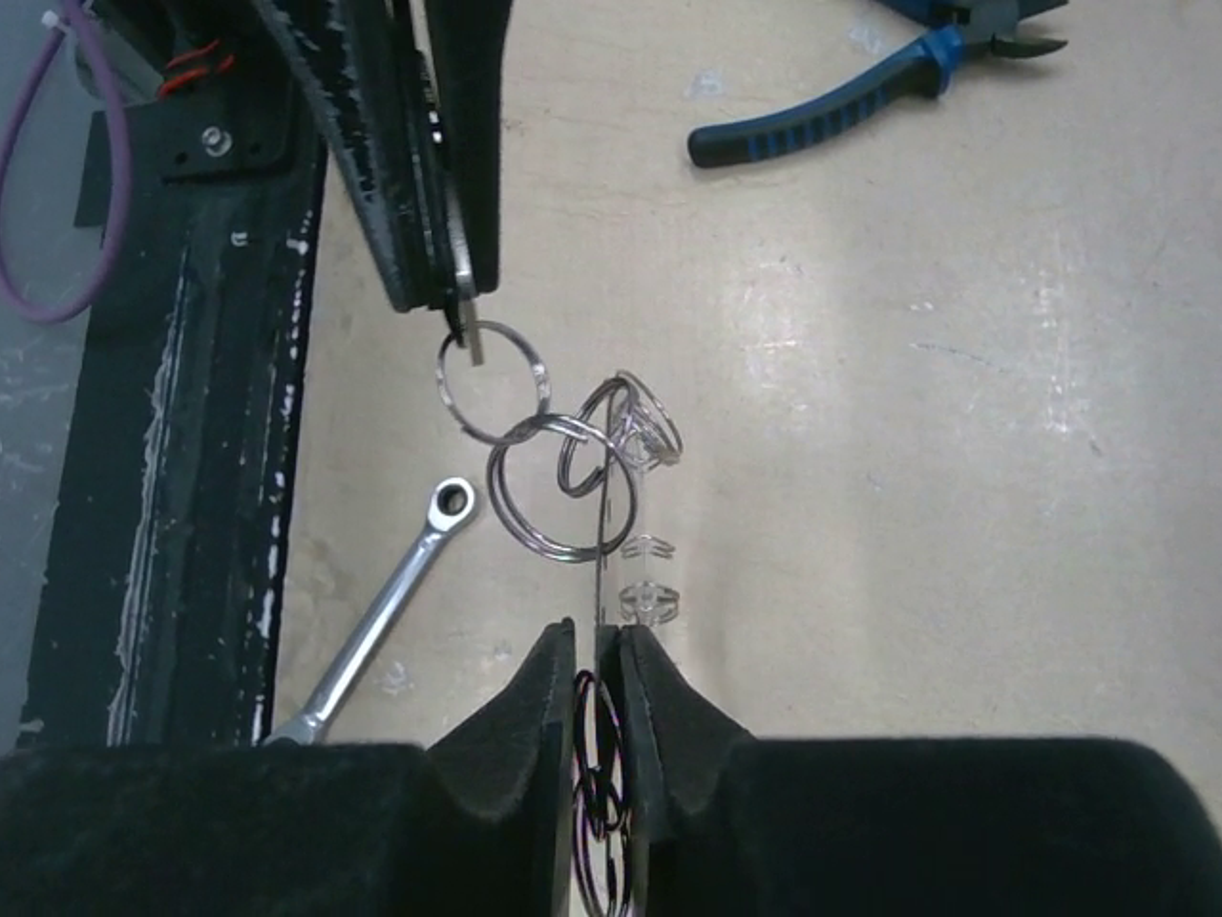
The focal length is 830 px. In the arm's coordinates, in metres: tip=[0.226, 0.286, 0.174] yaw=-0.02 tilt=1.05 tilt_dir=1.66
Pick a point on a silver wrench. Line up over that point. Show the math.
Silver wrench: at (451, 507)
Where the gripper would land: (690, 639)
Offset right in the image ≈ -0.096 m
Offset up in the image ≈ 0.053 m
Image right, in the arm's axes = (cos(yaw), sin(yaw)) = (cos(-0.02), sin(-0.02)) = (1.000, -0.020)
Image up, in the arm's axes = (-sin(yaw), cos(yaw)) = (0.020, 1.000)
Move = offset right · image right + offset up · image up = -0.096 · (1.000, -0.020) + 0.053 · (0.020, 1.000) = (-0.095, 0.055) m
Goal = tip + move = (0.226, 0.286) + (-0.095, 0.055) = (0.131, 0.341) m
Length of the move = √((-0.095)² + 0.055²) = 0.110 m
Already lined up (within 0.02 m)? 0.110 ≥ 0.02, so no
